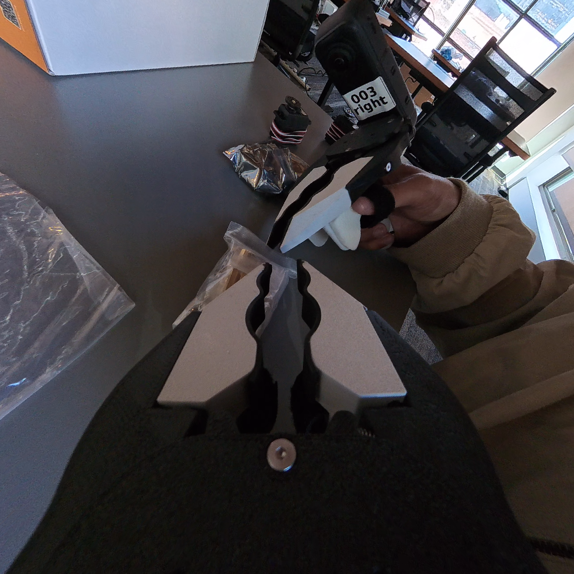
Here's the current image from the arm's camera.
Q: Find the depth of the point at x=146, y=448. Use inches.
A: 2.1in
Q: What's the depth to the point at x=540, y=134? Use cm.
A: 415.1cm
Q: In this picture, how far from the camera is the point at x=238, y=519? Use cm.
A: 4.1cm
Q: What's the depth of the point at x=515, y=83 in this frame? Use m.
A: 1.298m
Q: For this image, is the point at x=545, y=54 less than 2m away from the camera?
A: no
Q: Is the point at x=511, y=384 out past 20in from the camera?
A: no
